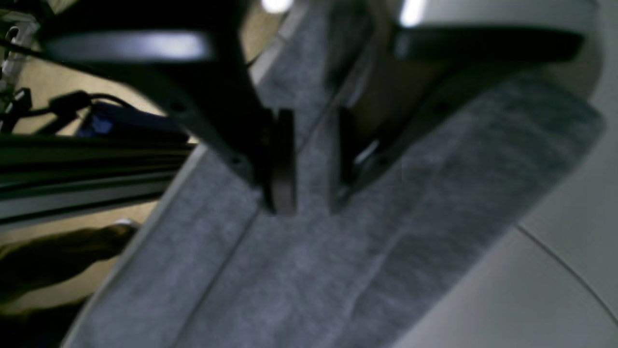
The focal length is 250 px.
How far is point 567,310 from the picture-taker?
121mm

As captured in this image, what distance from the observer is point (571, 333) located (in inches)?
4.70

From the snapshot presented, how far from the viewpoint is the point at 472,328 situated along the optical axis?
0.132 meters

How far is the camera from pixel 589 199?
120 mm

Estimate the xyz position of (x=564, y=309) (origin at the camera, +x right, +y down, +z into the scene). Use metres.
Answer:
(0.124, 0.066, 0.121)

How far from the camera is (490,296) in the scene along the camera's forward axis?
0.428 ft

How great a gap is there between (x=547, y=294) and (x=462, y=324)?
43 mm

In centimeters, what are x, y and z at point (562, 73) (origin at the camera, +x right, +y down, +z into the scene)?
(12.4, -4.8, 12.4)

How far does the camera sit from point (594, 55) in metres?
0.120

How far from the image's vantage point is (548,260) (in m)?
0.124

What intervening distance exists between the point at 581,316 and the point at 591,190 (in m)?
0.062

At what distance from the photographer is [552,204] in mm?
124

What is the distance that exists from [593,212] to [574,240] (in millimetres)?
16

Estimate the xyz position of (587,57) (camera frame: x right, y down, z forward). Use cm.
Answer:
(13.8, -5.7, 12.1)

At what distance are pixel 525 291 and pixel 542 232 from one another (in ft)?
0.098

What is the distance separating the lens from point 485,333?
13.1cm
